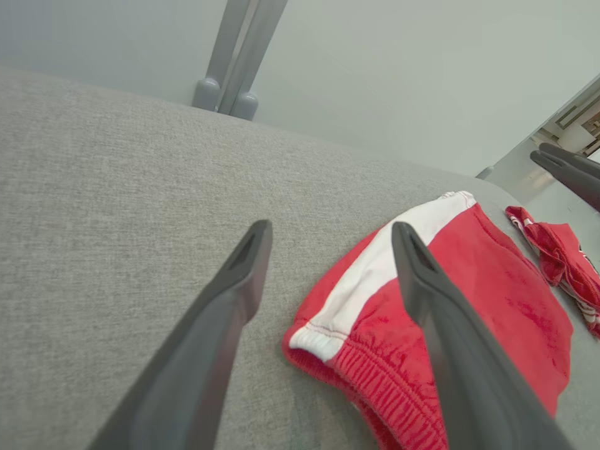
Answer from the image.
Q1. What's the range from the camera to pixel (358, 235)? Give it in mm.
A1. approximately 242mm

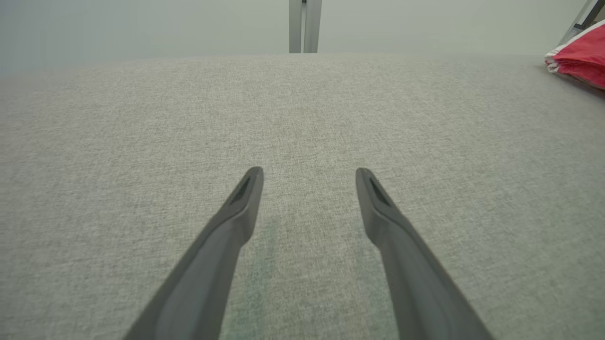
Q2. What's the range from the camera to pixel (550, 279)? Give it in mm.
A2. approximately 115mm

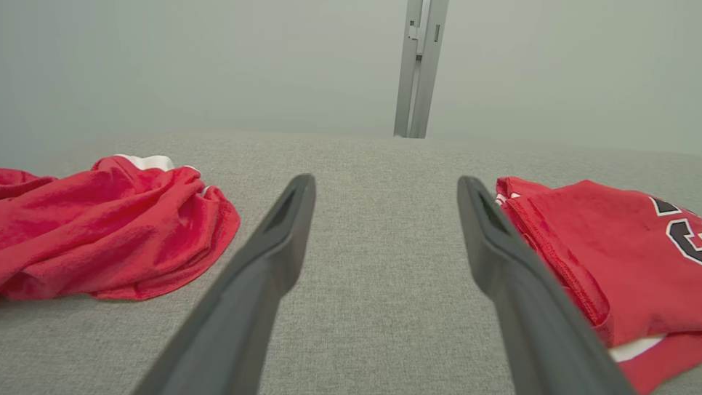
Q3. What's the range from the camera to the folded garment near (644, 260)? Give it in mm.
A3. approximately 270mm

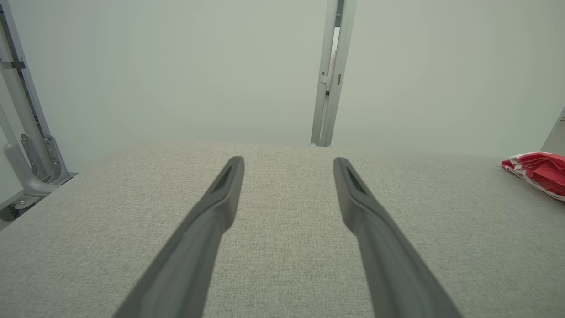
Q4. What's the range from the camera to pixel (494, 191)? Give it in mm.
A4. approximately 392mm

